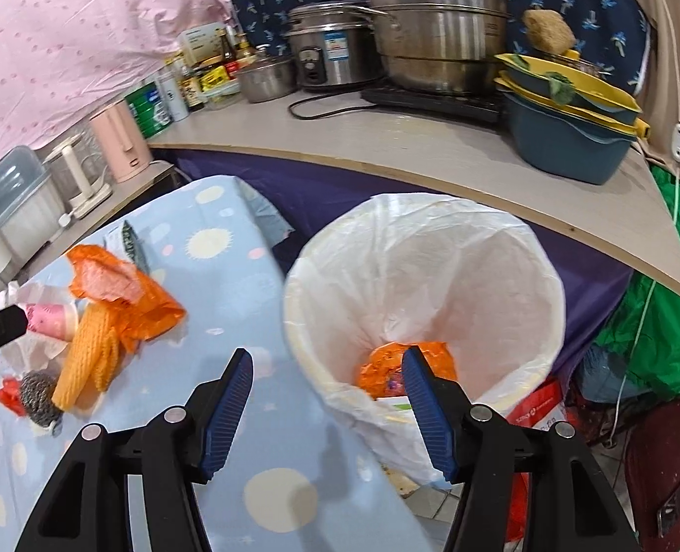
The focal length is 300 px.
The actual distance between the spot at column 578, row 289 and the spot at column 526, row 338 is close to 10 inches.
In terms of distance to the camera, between the spot at column 373, row 480 and the spot at column 357, row 236 the larger belongs to the spot at column 357, row 236.
The distance separating the spot at column 266, row 225 and the spot at column 234, row 80 is roughly 26 inches.
Of the spot at column 468, row 186 and the spot at column 234, row 80, the camera is farther from the spot at column 234, row 80.
The estimated depth of the spot at column 578, row 289 from the camera is 16 inches.
